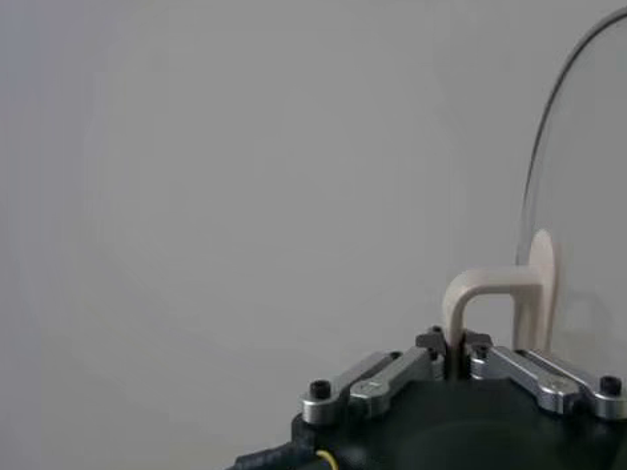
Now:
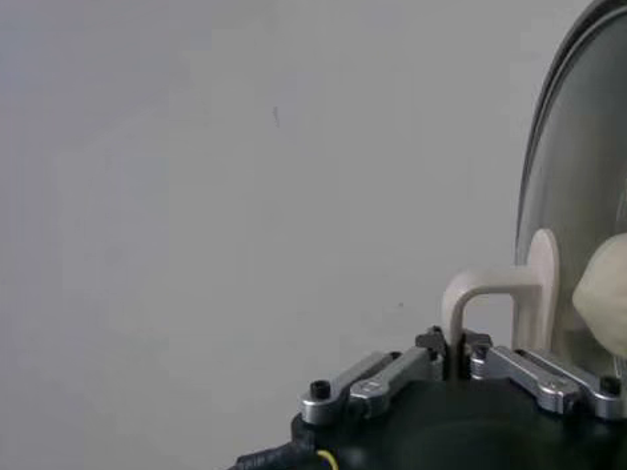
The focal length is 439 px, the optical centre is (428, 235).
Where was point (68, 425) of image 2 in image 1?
[224, 192]
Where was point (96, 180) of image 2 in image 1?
out of view
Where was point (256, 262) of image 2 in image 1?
[371, 27]
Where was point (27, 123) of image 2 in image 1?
out of view
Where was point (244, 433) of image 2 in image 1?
[366, 198]
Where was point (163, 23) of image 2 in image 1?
out of view
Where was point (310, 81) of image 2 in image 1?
out of view
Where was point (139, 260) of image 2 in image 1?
[269, 33]
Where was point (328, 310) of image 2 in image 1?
[437, 70]
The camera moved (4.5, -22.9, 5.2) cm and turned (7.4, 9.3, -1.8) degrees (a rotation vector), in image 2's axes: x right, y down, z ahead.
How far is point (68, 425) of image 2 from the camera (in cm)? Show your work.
Same point in image 1: (224, 192)
Lens distortion: small
Corrected for the turn = (224, 192) rotated by (-7.4, -9.3, 1.8) degrees = (132, 239)
Disparity in y = 239 - 425 = -186 px
Pixels from centre = 239 - 235 = 4 px
Depth = (focal length * move down - pixels from centre * move ahead) / disparity = (439 * (-22.9) - 4 * 5.2) / (-186) = (-10053.1 - 20.8) / (-186) = -10073.9 / (-186) = 54.2 cm
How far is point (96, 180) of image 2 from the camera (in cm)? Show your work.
Same point in image 1: out of view, so can't triangulate
Estimated depth: about 49.2 cm
